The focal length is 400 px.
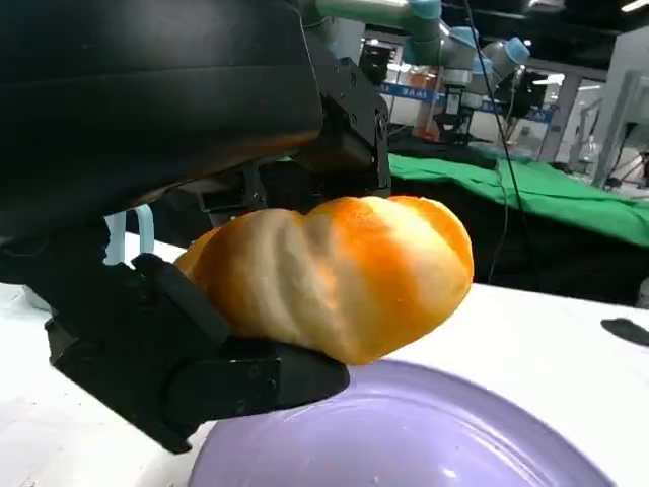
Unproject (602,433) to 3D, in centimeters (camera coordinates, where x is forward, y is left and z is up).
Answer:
(27.5, -19.0, -13.2)

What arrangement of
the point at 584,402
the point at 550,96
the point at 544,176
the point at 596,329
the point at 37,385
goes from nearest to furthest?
1. the point at 37,385
2. the point at 584,402
3. the point at 596,329
4. the point at 544,176
5. the point at 550,96

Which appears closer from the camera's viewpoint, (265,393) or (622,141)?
(265,393)

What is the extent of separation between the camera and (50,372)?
24.3cm

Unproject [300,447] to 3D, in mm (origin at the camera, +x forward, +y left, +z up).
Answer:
(208, 15, -107)

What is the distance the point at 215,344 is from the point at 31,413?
0.198 meters

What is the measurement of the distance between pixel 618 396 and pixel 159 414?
1.227 ft

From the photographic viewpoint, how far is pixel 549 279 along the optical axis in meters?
0.726

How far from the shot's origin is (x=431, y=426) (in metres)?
0.238

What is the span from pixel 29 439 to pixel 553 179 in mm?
998

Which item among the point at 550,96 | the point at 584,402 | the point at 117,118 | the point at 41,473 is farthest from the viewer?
the point at 550,96

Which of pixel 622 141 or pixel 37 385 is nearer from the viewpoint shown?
pixel 37 385

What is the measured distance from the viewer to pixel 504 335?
15.59 inches

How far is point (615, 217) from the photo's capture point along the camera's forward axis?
687mm

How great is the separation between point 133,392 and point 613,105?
56.08 inches

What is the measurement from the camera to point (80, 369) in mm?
74

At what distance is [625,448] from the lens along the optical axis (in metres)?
0.264

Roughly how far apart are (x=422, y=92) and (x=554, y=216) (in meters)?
3.951

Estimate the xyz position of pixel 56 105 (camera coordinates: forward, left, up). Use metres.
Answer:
(0.053, 0.037, 0.019)

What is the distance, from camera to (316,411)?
22.9 centimetres

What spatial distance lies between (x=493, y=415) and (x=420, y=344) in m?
0.111

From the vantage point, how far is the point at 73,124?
5.4cm

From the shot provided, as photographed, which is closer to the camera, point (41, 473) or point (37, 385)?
point (41, 473)
